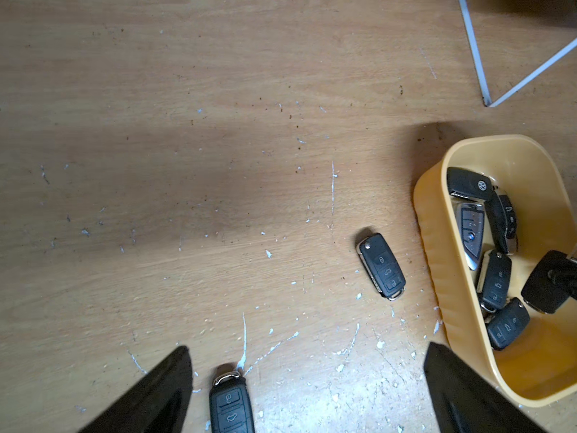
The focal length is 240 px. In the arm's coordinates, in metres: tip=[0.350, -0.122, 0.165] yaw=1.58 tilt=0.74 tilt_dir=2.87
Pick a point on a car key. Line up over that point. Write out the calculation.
Car key: at (547, 288)
Going straight down, the gripper lands at: (267, 311)
Gap right in the image ≈ 0.281 m
Gap up in the image ≈ 0.020 m
Image right, in the arm's axes = (cos(yaw), sin(yaw)) = (cos(1.58), sin(1.58)) = (-0.009, 1.000)
Image up, in the arm's axes = (-sin(yaw), cos(yaw)) = (-1.000, -0.009)
Move = gap right · image right + gap up · image up = 0.281 · (-0.009, 1.000) + 0.020 · (-1.000, -0.009) = (-0.023, 0.281) m
New position = tip + move = (0.350, -0.122) + (-0.023, 0.281) = (0.327, 0.159) m
Distance to move = √((-0.023)² + 0.281²) = 0.282 m
Already lined up (within 0.02 m)? 0.282 ≥ 0.02, so no
